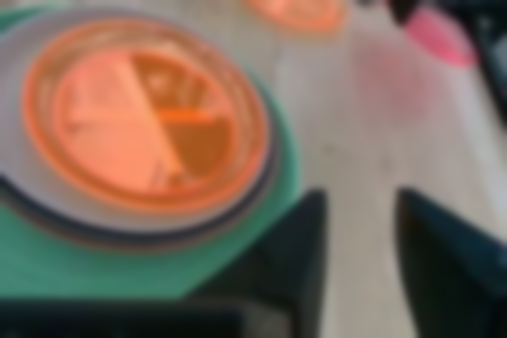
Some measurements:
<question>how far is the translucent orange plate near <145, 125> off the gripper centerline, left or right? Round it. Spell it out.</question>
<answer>Left by twelve centimetres</answer>
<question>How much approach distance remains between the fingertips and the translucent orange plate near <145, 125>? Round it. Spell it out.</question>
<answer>Nineteen centimetres</answer>
